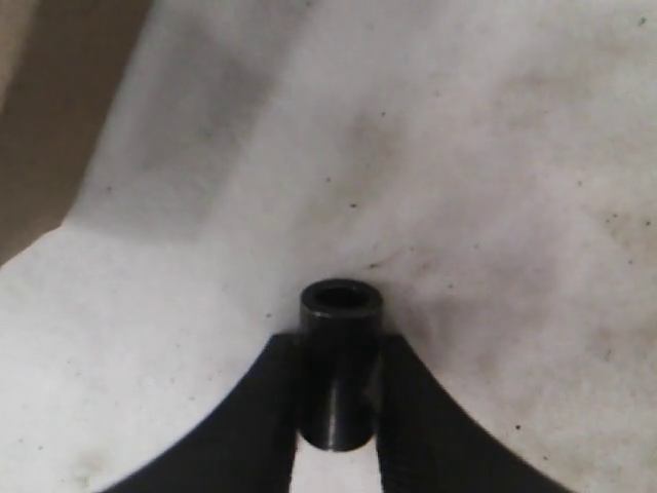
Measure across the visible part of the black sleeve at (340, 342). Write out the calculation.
Physical span ≈ 3.7 cm
Opposite edges: (340, 451), (341, 278)
Span in the image = √((341 − 340)² + (451 − 278)²) = 173 px
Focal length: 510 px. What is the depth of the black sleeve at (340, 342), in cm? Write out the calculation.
Depth = focal length × physical span / span in the image = 510 × 3.7 / 173 = 10.9 cm
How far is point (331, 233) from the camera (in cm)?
11.1
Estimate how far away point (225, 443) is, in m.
0.071
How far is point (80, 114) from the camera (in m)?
0.087
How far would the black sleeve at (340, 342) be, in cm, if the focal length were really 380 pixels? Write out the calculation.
Depth = focal length × physical span / span in the image = 380 × 3.7 / 173 = 8.1 cm
